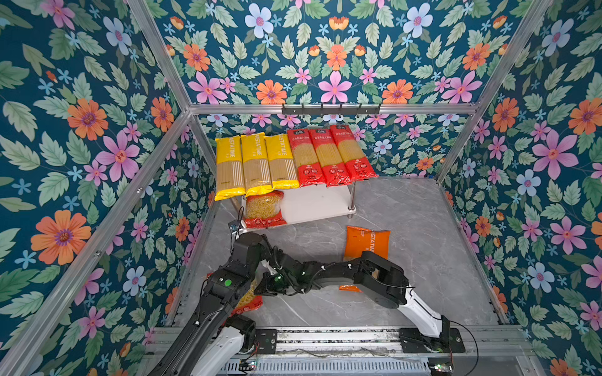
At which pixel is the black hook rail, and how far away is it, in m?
(302, 111), 0.936 m
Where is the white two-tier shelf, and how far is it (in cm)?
(300, 205), 102.4 cm
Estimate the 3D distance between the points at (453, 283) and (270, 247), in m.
0.711
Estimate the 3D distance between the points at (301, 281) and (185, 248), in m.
0.579
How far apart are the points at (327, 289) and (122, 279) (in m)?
0.647
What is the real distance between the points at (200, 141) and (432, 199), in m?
1.149
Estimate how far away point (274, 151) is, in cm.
81.4
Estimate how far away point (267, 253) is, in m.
0.695
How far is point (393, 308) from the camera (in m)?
0.554
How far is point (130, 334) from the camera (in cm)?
69.4
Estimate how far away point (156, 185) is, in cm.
81.0
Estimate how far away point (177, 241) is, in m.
0.928
